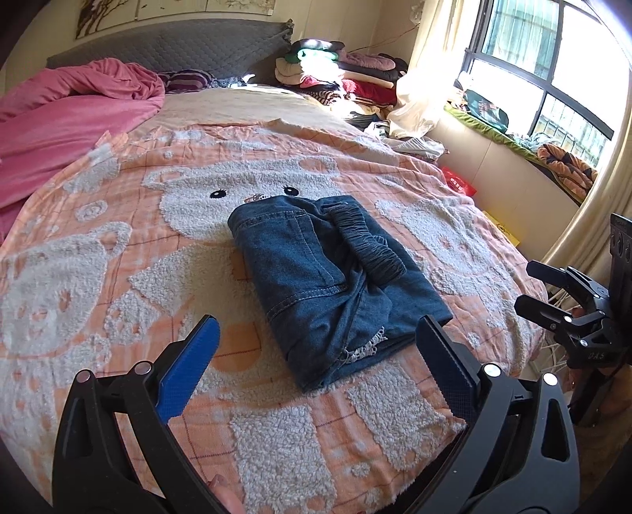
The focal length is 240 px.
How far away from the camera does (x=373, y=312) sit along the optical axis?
17.7cm

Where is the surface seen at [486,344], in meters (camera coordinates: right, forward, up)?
(0.216, 0.235, -0.117)

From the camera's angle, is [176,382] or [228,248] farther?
[228,248]

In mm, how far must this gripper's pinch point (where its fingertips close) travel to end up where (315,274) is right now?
68

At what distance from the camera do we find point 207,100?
93.1 cm

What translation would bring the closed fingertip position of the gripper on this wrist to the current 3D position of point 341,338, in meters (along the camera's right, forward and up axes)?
(0.018, 0.027, -0.024)

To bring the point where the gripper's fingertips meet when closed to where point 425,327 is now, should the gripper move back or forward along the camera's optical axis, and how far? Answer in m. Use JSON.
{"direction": "back", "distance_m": 0.033}

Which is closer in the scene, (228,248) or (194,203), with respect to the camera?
(228,248)

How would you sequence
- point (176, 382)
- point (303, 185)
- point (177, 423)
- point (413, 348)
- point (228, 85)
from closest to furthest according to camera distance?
point (176, 382) → point (177, 423) → point (413, 348) → point (303, 185) → point (228, 85)

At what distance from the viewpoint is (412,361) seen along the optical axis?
0.208m

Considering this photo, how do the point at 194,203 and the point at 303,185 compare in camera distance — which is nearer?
the point at 194,203

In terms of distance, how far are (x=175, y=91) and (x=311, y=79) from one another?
2.987ft

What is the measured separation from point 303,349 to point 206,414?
0.305 feet

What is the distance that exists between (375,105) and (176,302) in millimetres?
1901

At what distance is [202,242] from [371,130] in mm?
1586

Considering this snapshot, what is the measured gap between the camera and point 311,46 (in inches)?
50.67

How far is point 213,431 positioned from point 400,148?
5.248 ft

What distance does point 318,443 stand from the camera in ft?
0.474

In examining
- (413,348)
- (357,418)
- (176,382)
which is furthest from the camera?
(413,348)

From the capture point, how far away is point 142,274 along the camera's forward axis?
213mm

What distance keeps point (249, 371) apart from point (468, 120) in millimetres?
1971

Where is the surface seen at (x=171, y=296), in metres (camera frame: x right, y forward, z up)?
(-0.141, 0.206, -0.043)

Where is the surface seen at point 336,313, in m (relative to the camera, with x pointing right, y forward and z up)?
(0.016, 0.177, -0.046)

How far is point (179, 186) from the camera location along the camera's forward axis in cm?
33.4

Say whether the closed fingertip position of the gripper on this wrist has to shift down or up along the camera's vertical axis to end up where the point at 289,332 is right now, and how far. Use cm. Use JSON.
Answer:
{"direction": "down", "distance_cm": 2.2}

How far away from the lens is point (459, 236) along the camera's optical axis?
1.271ft

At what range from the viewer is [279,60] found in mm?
1506
